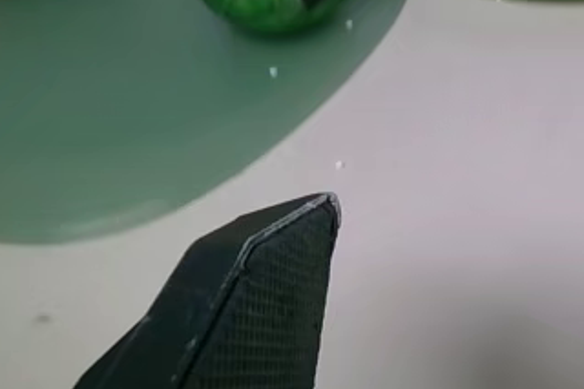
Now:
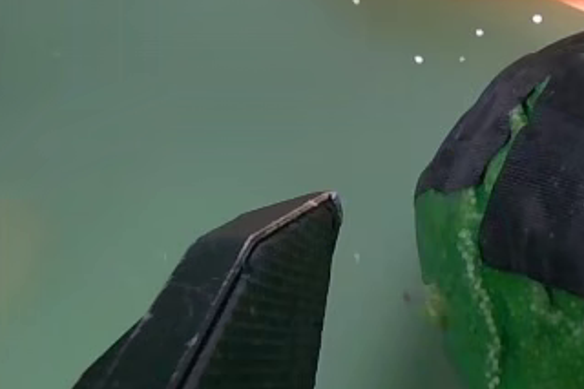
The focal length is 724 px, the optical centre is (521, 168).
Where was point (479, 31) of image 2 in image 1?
out of view
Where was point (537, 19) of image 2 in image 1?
out of view
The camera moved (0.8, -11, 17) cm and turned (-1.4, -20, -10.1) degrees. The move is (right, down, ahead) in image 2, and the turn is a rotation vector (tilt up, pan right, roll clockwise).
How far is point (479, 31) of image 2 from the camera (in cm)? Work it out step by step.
Same point in image 1: out of view, so can't triangulate
Estimated depth ≈ 19.4 cm
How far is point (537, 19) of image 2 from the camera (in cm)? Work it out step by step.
Same point in image 1: out of view, so can't triangulate
Estimated depth ≈ 19.5 cm
